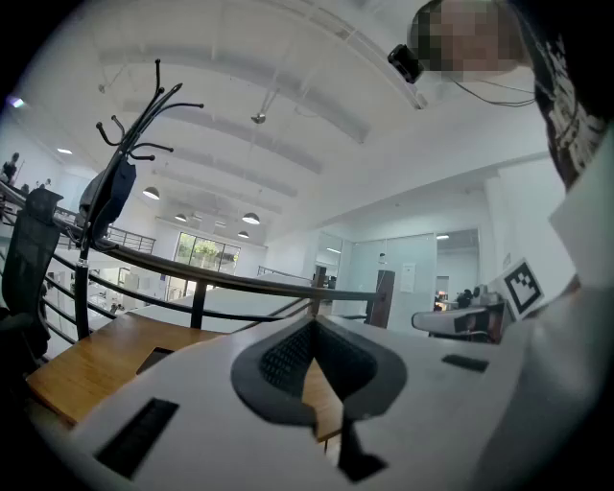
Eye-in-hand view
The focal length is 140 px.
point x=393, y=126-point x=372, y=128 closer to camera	point x=393, y=126
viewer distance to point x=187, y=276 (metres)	0.65
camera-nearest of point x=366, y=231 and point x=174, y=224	point x=366, y=231
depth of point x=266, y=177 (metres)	4.29
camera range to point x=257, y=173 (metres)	4.11
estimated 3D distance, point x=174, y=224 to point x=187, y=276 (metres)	7.19
